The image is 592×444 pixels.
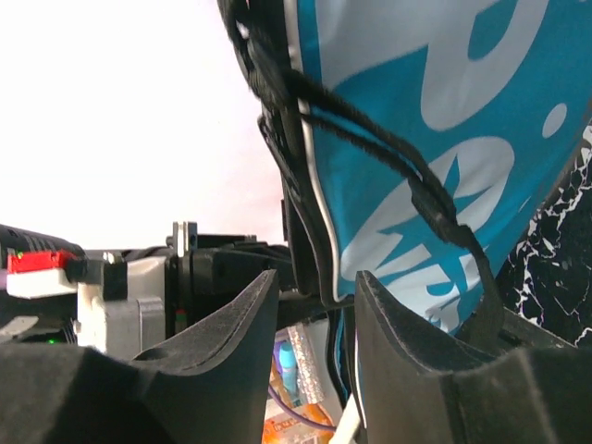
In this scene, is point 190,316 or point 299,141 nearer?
point 299,141

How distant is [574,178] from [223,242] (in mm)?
266

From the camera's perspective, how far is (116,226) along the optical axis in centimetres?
74.7

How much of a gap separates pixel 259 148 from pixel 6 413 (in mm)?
794

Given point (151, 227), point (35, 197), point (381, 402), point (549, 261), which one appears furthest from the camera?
point (151, 227)

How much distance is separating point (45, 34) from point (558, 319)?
76.2cm

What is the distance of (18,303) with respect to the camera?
0.199 meters

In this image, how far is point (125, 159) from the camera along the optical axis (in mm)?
718

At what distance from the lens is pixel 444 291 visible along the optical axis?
281 millimetres

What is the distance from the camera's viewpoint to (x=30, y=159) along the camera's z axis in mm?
664

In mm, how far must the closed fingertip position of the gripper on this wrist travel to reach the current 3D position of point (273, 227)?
728

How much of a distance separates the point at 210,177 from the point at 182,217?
9.6cm

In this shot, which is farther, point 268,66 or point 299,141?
point 299,141

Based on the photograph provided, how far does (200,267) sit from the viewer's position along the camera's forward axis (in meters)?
0.208

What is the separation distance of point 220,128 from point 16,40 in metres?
0.324

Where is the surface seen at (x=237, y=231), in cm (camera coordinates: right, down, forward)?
(-12.1, 2.0, 84.5)

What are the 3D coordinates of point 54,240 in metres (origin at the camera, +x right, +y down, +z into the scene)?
(-0.134, 0.011, 0.229)

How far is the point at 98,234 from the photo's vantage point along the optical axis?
73.9cm

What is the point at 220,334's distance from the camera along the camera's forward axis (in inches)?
3.36

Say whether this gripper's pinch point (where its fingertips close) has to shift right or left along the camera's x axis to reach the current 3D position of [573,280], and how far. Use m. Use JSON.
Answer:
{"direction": "right", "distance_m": 0.215}

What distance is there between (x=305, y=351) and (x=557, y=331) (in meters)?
0.604

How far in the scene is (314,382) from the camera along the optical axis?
85.9cm

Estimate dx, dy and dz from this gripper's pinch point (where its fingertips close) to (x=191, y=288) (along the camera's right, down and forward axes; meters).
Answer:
(-0.061, 0.012, 0.059)

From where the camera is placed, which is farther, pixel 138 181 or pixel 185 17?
pixel 138 181

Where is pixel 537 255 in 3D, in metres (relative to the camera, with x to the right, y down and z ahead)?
(0.209, 0.029, 0.331)

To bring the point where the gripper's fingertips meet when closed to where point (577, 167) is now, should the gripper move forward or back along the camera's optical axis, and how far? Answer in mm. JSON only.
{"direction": "forward", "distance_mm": 140}

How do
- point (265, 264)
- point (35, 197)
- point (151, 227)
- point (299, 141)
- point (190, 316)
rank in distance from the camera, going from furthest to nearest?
point (151, 227) → point (35, 197) → point (265, 264) → point (190, 316) → point (299, 141)
